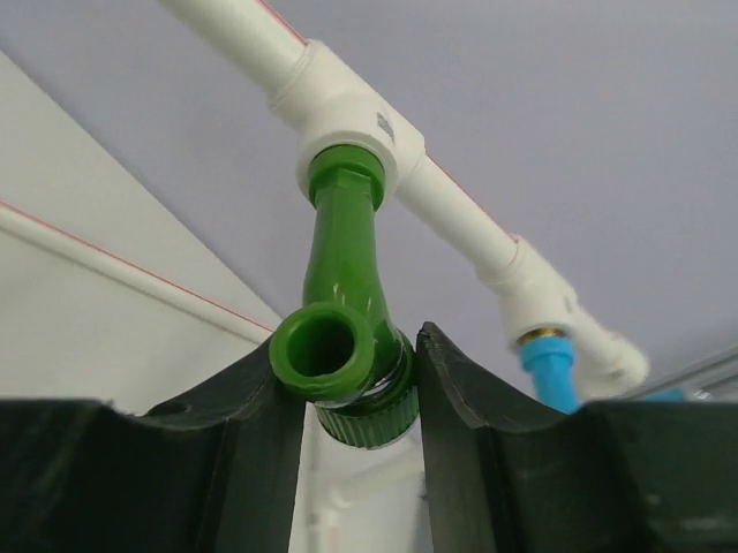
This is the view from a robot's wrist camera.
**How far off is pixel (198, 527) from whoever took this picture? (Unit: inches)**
Approximately 2.3 inches.

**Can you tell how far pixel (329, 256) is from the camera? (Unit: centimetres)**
I'd estimate 12.7 centimetres.

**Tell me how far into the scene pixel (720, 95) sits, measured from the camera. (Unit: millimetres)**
About 420 millimetres.

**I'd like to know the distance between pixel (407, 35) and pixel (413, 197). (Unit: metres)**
Roughly 0.321 metres.

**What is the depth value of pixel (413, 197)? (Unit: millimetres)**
Maybe 214 millimetres.

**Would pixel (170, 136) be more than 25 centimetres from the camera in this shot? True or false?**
True.

